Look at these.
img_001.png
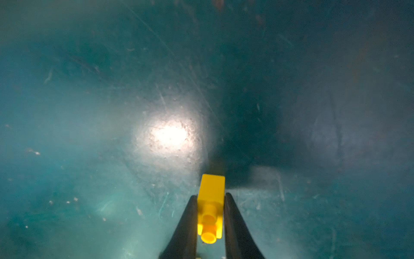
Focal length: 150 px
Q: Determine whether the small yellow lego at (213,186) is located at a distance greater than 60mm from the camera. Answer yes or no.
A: yes
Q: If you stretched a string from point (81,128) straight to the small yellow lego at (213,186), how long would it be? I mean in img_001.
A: 99mm
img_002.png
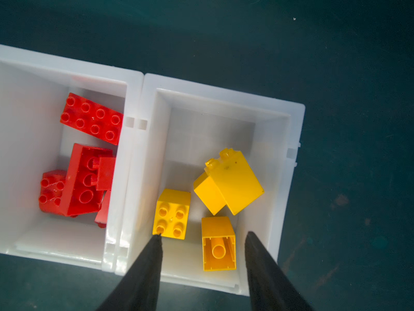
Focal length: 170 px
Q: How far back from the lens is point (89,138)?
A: 195mm
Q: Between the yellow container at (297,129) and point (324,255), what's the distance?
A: 181mm
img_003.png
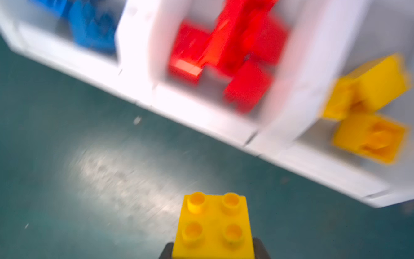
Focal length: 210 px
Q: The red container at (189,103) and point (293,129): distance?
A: 85mm
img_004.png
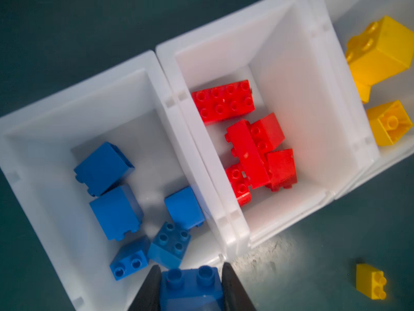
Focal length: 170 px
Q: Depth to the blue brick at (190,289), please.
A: 72mm
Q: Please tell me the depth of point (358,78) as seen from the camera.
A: 205mm
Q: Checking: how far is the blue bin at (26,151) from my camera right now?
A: 111mm
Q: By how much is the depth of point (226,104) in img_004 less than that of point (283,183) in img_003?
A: 38mm
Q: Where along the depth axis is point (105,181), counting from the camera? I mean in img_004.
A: 152mm
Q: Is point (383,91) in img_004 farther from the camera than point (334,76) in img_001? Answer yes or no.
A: yes
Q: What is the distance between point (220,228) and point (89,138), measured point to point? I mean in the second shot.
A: 174mm
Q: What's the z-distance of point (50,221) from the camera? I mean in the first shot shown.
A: 156mm
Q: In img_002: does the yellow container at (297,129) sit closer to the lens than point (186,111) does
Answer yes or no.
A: yes
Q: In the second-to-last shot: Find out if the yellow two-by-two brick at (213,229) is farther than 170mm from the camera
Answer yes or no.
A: no
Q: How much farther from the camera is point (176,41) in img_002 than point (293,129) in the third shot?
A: 41mm
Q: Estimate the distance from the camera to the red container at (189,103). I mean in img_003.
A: 179mm
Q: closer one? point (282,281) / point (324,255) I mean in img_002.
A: point (282,281)
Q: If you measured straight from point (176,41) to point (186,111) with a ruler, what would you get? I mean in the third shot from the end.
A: 76mm
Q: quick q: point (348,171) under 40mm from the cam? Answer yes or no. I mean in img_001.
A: no
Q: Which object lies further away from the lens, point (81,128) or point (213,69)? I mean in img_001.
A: point (81,128)
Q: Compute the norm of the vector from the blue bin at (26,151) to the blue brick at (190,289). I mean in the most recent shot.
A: 140mm
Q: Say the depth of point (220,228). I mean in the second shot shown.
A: 182mm
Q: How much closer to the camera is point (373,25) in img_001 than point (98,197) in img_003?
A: 168mm
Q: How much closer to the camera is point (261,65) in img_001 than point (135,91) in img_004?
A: 64mm
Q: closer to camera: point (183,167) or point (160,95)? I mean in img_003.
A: point (160,95)
